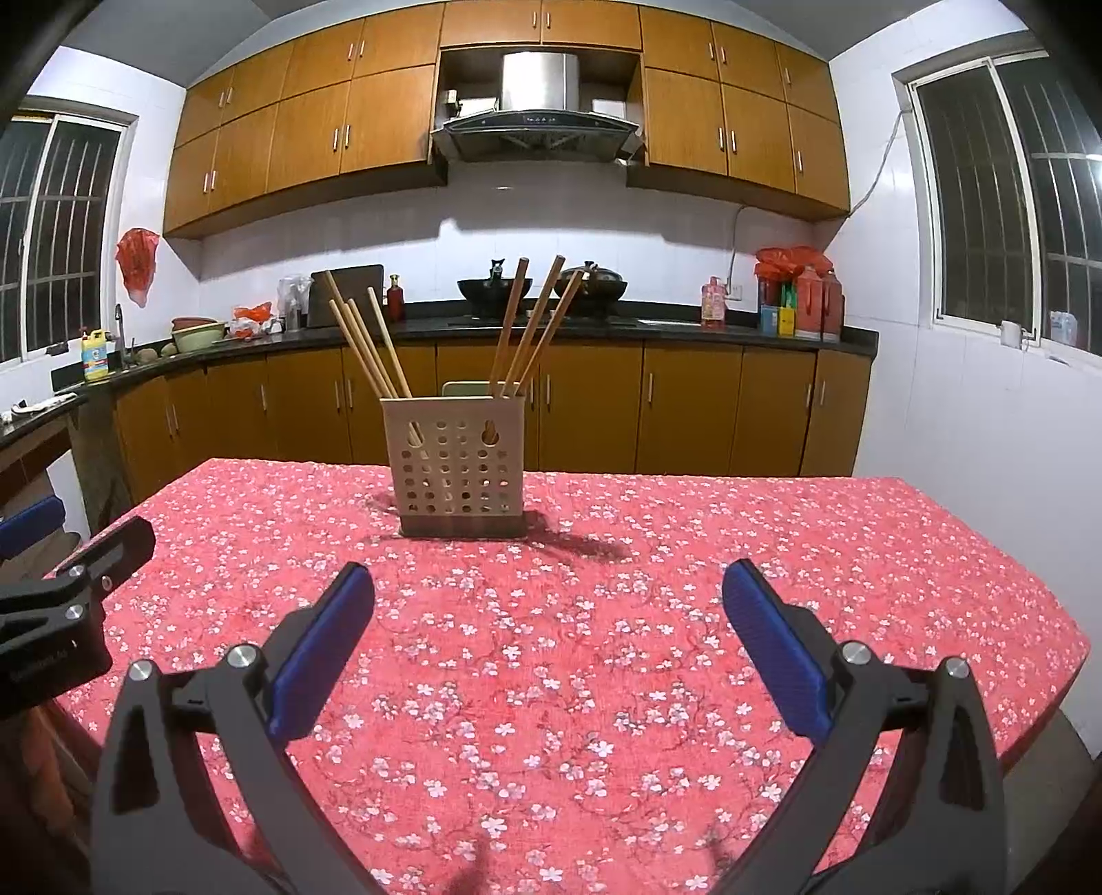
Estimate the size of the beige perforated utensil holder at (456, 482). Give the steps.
Real size ~ 12.6 cm
Edge pixels: (391, 469), (522, 466)
Apparent size = sqrt((522 - 391)**2 + (469 - 466)**2) = 131 px
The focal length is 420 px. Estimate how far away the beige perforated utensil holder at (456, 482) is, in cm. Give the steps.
Depth = focal length * real size / apparent size = 420 * 12.6 / 131 = 40.4 cm
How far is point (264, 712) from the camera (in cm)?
5.1
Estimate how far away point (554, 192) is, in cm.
178.5
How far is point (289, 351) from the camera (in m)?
1.419
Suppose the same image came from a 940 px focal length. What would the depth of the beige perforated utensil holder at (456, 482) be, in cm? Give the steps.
Depth = focal length * real size / apparent size = 940 * 12.6 / 131 = 90.4 cm
